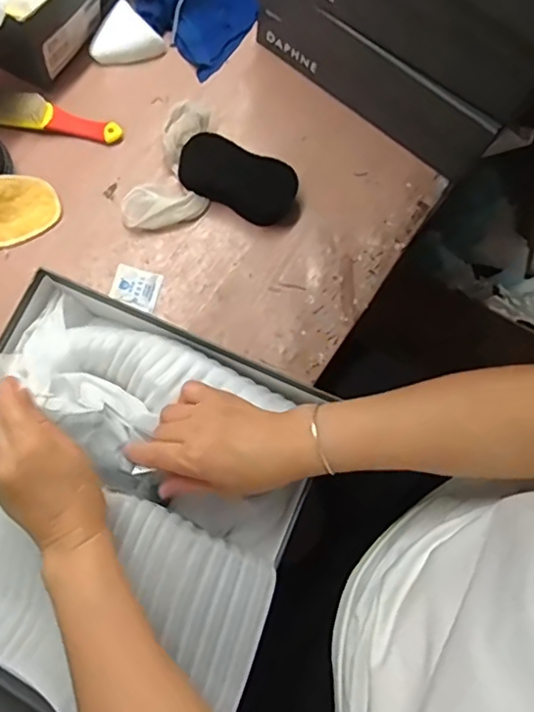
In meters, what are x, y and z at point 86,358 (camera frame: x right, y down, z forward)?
(-0.159, 0.003, 0.498)

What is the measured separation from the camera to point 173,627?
0.413 metres

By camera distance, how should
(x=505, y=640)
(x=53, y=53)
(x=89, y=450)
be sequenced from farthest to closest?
(x=53, y=53) → (x=89, y=450) → (x=505, y=640)

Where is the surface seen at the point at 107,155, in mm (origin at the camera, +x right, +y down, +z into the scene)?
(-181, -227, 646)

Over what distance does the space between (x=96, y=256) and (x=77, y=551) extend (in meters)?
0.339

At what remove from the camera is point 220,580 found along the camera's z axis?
440 millimetres

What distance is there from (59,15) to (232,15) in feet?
0.696

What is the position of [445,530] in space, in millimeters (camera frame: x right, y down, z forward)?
(132, 130, 442)

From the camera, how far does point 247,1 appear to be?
2.286 ft

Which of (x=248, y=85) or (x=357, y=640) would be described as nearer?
(x=357, y=640)

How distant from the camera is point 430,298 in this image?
96.9 centimetres

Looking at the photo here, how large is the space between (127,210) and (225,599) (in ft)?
1.362

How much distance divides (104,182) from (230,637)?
0.480 metres

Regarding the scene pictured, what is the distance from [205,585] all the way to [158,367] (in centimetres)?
18.3

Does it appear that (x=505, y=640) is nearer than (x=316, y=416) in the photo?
Yes

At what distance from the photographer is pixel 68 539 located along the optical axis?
1.253ft

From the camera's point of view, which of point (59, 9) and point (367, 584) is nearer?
point (367, 584)

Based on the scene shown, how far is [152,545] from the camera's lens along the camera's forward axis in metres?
0.441

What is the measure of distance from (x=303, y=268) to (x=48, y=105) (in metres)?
0.337

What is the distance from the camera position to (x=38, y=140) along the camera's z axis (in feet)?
2.082

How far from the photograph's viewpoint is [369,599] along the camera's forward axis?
438mm

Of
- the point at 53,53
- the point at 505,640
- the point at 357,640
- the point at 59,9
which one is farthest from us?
the point at 59,9

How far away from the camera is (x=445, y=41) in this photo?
53.9cm
